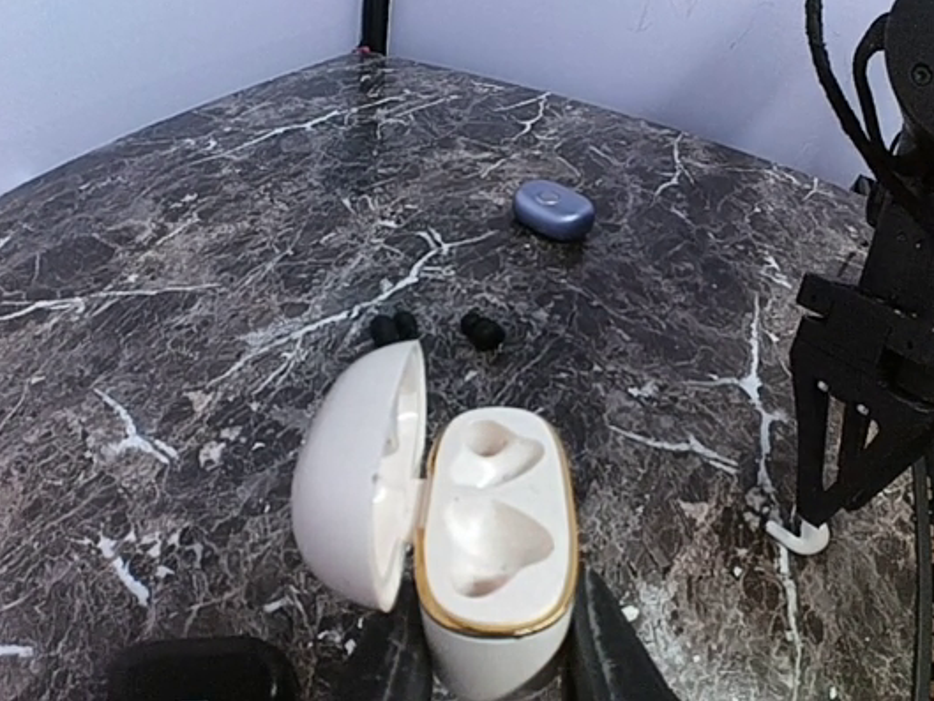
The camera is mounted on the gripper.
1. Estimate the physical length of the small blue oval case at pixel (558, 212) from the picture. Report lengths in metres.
0.059
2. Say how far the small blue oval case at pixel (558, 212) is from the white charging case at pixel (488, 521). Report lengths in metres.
0.356
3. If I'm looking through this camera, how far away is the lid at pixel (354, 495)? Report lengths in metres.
0.069
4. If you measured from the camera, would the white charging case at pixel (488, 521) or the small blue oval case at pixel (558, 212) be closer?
white charging case
